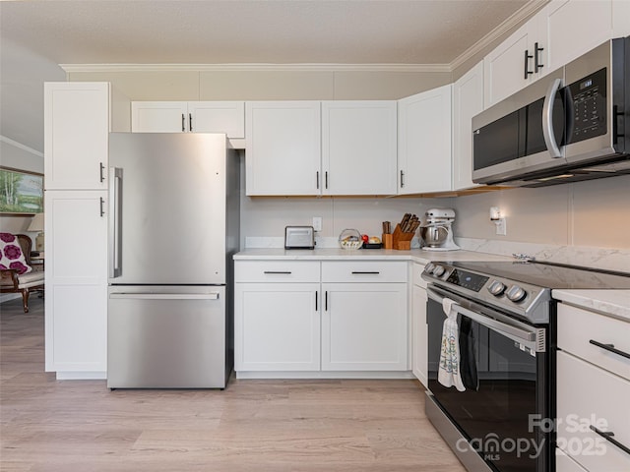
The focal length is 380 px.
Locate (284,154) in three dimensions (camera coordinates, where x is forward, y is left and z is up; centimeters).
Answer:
(305, 24, 65)

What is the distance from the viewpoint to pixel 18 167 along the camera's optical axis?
19.0 ft

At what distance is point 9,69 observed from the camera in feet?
11.5

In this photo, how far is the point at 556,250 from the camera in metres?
2.09

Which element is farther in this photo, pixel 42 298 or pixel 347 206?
pixel 42 298

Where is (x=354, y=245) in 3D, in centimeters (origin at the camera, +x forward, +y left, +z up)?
(322, -34, -8)

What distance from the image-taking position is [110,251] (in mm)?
2559

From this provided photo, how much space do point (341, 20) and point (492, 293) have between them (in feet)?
6.91

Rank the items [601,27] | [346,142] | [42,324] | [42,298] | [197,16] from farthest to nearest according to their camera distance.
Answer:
[42,298]
[42,324]
[346,142]
[197,16]
[601,27]

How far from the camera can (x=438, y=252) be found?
2.88m

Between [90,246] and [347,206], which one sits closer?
[90,246]

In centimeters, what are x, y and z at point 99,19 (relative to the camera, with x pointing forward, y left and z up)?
(259, 147, 148)

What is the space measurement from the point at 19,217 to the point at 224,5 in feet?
18.0

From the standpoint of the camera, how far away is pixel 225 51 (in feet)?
10.0

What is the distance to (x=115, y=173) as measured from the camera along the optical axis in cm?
257

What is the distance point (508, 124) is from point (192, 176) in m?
1.94

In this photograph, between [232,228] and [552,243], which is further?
[232,228]

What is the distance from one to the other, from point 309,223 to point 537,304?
228 centimetres

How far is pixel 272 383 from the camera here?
2.74 metres

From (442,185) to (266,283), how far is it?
1.45m

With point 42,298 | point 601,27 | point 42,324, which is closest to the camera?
point 601,27

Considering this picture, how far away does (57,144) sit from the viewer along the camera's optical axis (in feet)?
8.97

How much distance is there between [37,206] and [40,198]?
169 millimetres
